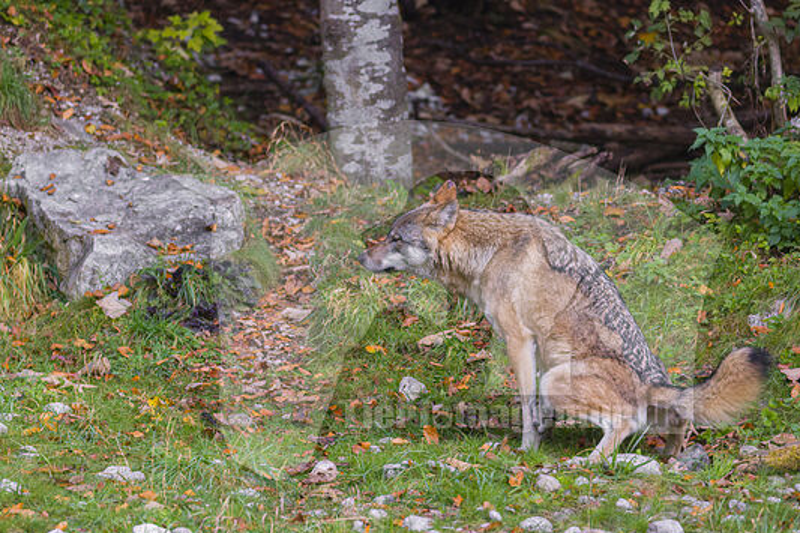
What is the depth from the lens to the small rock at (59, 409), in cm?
1435.9
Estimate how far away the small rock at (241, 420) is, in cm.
1482.8
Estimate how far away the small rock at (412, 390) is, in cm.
1596.9
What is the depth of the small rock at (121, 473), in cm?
1250.0
